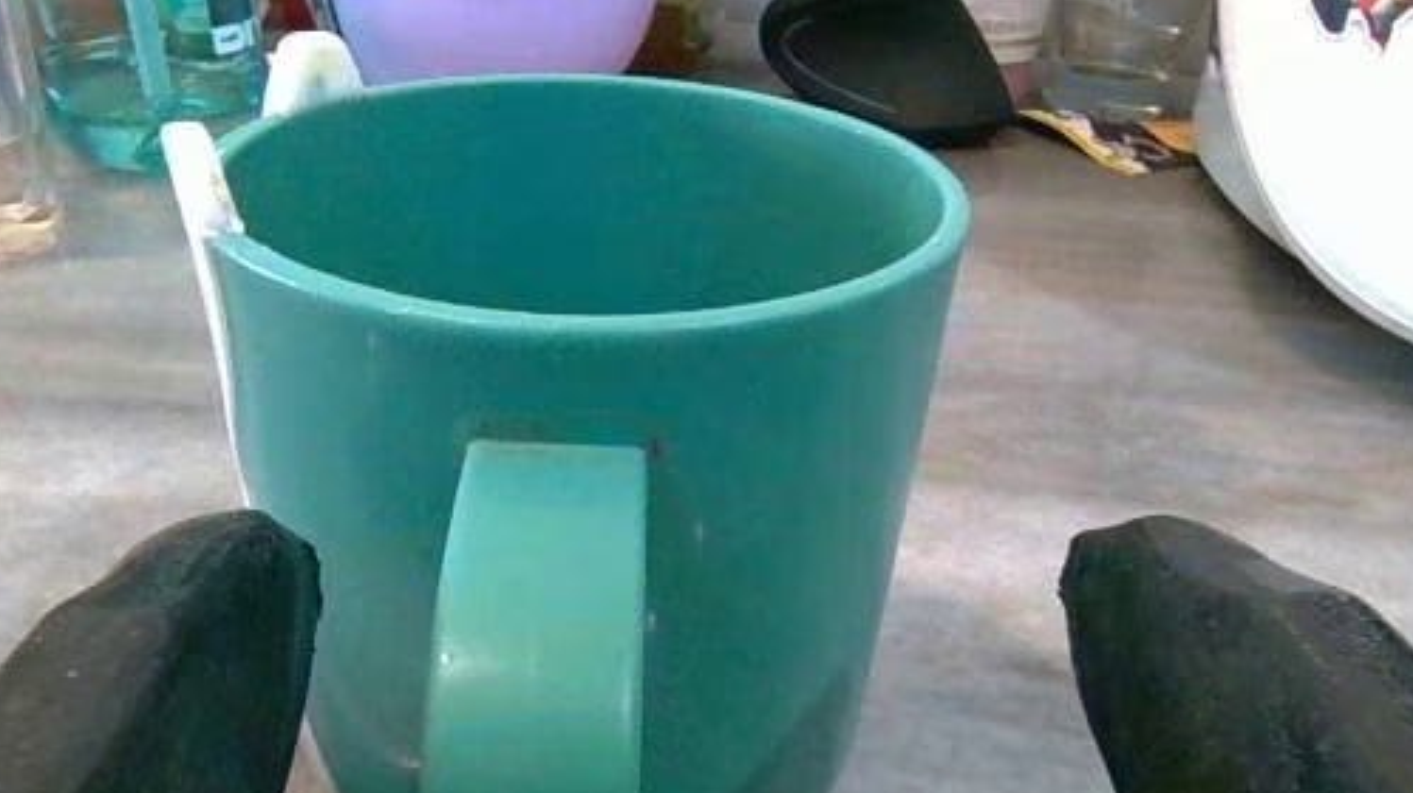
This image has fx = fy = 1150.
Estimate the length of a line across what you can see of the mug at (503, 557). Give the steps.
Actual size ~ 7.1 cm
Edges: (258, 504), (872, 638)
Size in pixels = sqrt((872 - 258)**2 + (638 - 504)**2) = 628 px
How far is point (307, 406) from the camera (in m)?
0.106
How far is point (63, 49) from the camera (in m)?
0.351
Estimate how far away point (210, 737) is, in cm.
7.4
